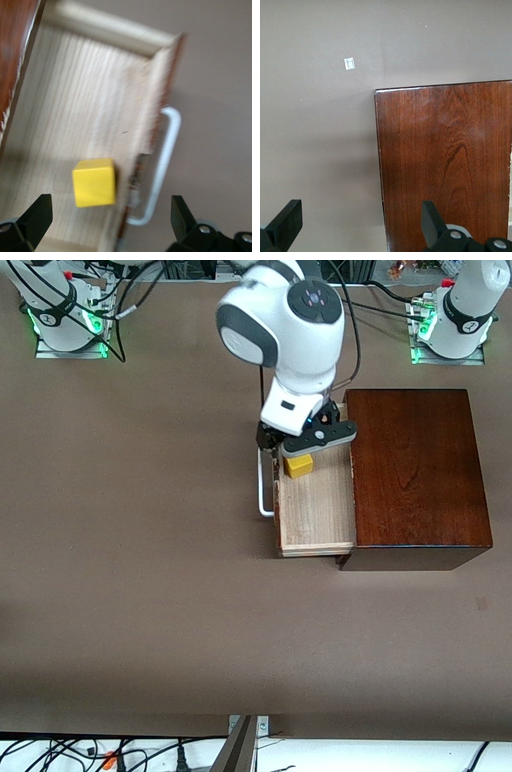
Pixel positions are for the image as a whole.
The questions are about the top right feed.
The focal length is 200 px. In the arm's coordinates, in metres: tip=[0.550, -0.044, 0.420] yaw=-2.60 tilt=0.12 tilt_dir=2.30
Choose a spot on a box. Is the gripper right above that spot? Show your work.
Box: at (444, 157)
Going straight down, the gripper lands at: (367, 120)
Gap right in the image ≈ 0.148 m
Gap up in the image ≈ -0.040 m
Image right, in the arm's axes = (cos(yaw), sin(yaw)) = (cos(-2.60), sin(-2.60)) = (-0.857, -0.516)
Image up, in the arm's axes = (-sin(yaw), cos(yaw)) = (0.516, -0.857)
Move = gap right * image right + gap up * image up = 0.148 * (-0.857, -0.516) + (-0.040) * (0.516, -0.857) = (-0.147, -0.042) m
New position = tip + move = (0.550, -0.044) + (-0.147, -0.042) = (0.403, -0.086) m
Distance to move = sqrt((-0.147)^2 + (-0.042)^2) = 0.153 m
Lined up (within 0.02 m)? 0.153 >= 0.02, so no
